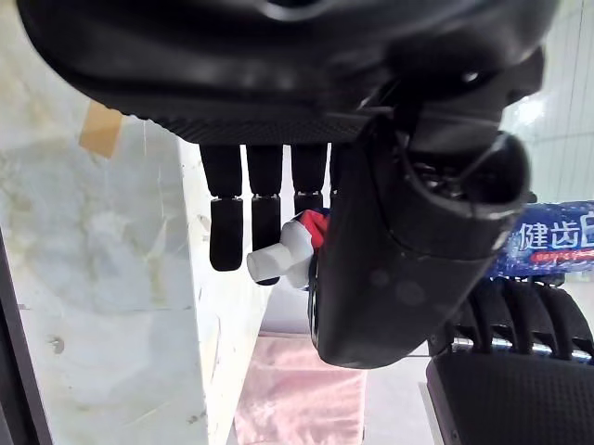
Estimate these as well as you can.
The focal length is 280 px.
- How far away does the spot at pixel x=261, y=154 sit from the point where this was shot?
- 5.0 inches
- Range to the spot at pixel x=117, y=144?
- 7.7 inches
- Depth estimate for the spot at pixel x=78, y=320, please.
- 8.7 inches
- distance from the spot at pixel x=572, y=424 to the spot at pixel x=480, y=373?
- 1.3 inches
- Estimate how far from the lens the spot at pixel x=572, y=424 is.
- 4.2 inches
